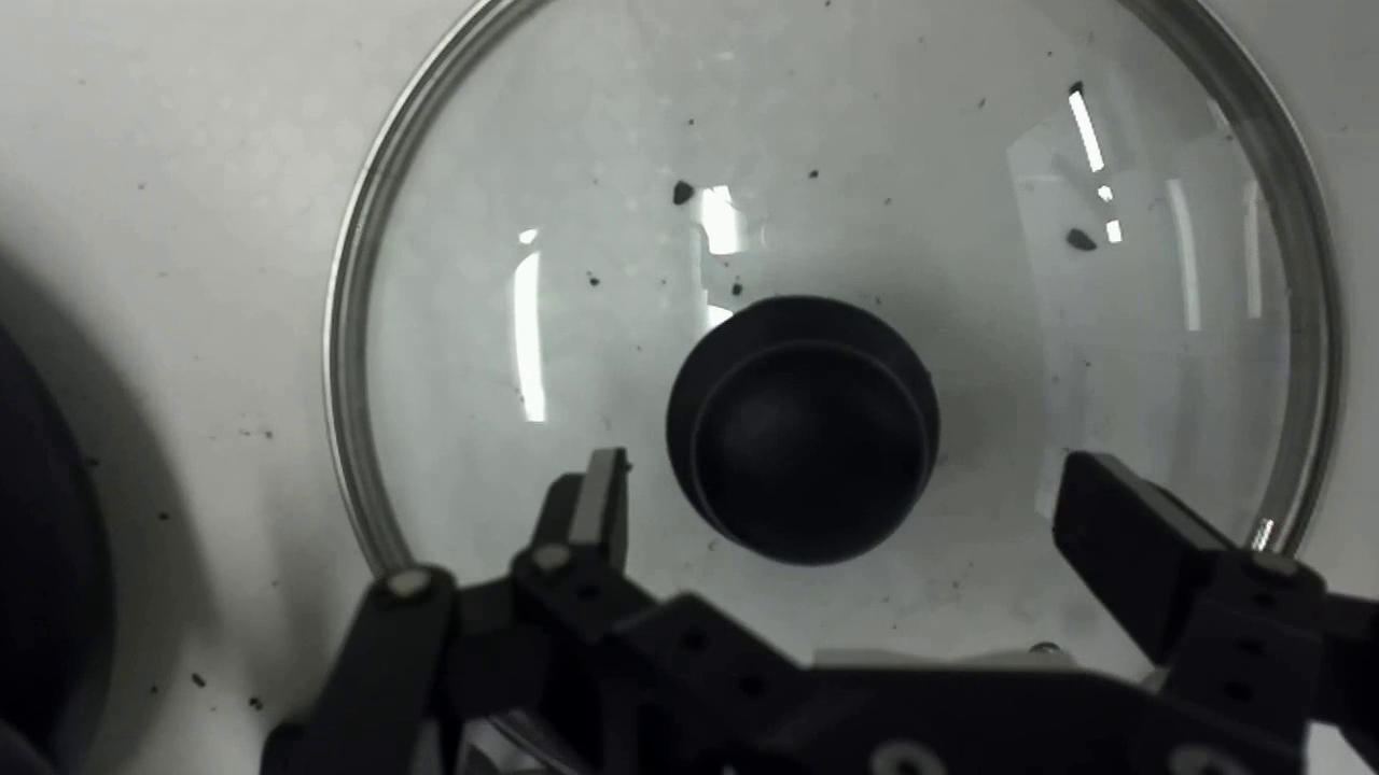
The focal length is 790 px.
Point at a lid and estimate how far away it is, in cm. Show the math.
Position in the image: (964, 165)
Edges: (329, 336), (1333, 336)
Apparent span = 1333 − 329 = 1004 px
Real span ≈ 25.4 cm
Depth = focal length × real span ÷ apparent span = 790 × 25.4 ÷ 1004 = 20.0 cm
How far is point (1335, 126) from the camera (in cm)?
18.2
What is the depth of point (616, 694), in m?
0.098
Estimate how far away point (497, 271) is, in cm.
21.0
